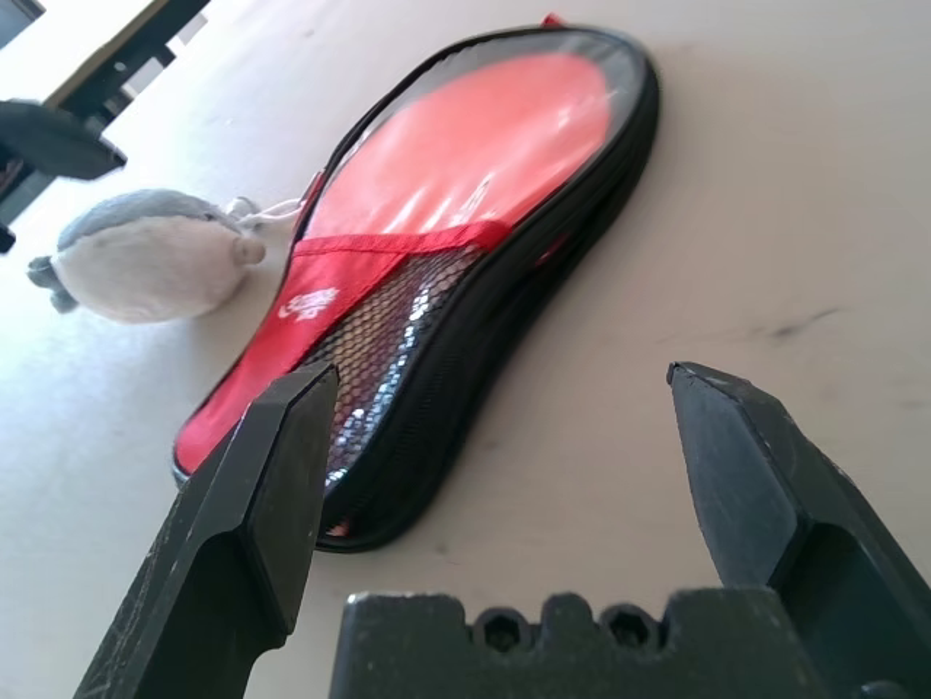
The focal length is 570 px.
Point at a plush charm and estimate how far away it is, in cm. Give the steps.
Pixel: (153, 255)
Edges: (143, 321), (158, 190)
Size in pixels = √((158 - 143)² + (321 - 190)²) = 132 px
Physical size ≈ 6.8 cm
Distance = focal length × physical size / size in pixels = 570 × 6.8 / 132 = 29.4 cm
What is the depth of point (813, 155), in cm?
18.6
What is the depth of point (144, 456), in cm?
26.6
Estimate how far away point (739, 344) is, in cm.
16.0
